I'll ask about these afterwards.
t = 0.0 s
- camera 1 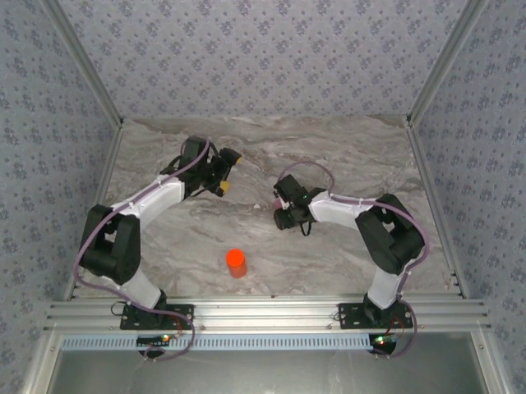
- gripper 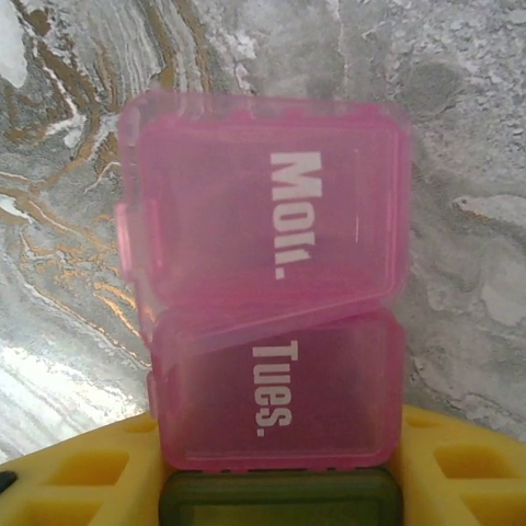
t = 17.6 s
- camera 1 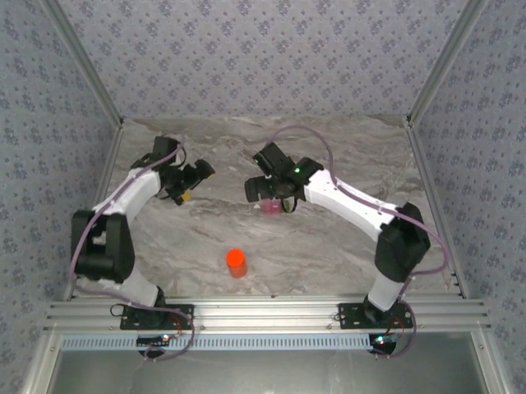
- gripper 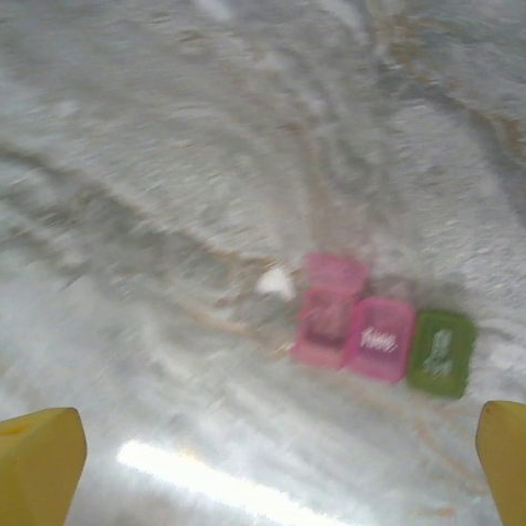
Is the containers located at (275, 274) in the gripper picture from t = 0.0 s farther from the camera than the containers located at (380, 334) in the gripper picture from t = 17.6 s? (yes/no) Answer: No.
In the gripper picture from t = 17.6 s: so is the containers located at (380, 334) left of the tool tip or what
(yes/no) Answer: No.
